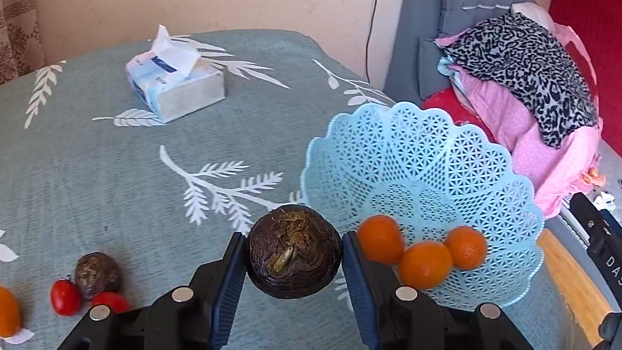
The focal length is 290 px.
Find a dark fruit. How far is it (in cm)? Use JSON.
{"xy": [293, 244], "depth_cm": 10.3}
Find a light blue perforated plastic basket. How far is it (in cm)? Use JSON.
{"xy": [402, 162], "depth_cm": 27.9}
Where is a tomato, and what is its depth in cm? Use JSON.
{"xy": [64, 295], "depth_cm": 13.8}
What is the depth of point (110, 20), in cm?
81.5
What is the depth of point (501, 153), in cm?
23.4
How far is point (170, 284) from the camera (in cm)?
18.2
